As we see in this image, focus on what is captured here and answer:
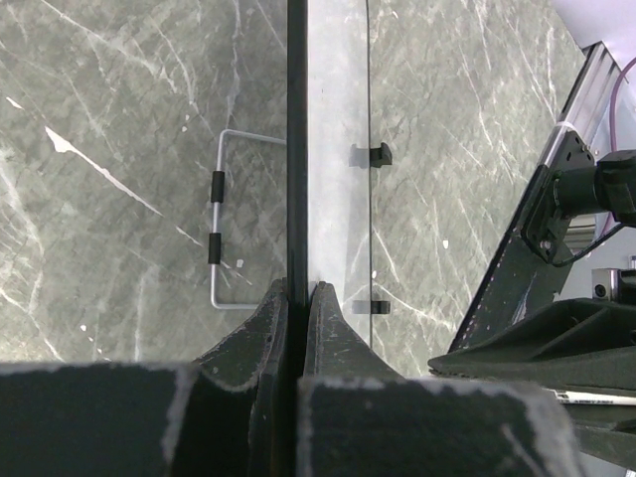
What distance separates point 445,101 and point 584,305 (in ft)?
1.22

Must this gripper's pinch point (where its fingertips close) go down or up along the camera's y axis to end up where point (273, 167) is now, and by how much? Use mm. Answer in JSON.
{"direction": "up", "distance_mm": 83}

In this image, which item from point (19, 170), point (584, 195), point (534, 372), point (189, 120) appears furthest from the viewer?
point (584, 195)

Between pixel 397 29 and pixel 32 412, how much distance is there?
520mm

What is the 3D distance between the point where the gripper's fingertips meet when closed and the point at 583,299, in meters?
0.14

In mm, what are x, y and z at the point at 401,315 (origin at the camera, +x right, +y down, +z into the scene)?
(89, 82, 454)

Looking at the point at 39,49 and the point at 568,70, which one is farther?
the point at 568,70

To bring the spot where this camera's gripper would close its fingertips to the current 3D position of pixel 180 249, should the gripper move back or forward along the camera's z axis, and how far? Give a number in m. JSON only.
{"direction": "forward", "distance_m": 0.201}

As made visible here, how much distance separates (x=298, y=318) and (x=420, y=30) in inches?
19.08

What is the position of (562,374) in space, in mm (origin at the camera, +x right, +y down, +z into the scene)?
(90, 50, 155)

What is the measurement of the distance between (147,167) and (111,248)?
70 mm

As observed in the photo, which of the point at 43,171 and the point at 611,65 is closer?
the point at 43,171

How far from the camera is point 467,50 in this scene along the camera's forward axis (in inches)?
20.85

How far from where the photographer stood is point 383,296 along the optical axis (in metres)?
0.44

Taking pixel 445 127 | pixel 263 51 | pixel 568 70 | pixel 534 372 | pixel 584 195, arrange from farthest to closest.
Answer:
1. pixel 568 70
2. pixel 584 195
3. pixel 445 127
4. pixel 263 51
5. pixel 534 372

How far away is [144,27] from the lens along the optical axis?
34.8 centimetres

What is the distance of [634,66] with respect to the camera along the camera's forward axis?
687 mm

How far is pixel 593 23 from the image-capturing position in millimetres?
659

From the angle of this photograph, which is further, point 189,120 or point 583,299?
point 189,120

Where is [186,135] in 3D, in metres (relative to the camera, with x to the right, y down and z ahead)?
(-0.109, -0.086, 0.358)

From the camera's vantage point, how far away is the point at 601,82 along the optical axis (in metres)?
0.68

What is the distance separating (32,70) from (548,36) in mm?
644

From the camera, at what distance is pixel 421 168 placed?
0.48 m

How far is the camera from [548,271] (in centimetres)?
57.1

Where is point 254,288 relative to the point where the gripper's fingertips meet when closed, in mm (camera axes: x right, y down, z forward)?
(-51, 26, 229)

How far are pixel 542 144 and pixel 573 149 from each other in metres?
0.06

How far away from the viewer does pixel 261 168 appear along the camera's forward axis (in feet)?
1.27
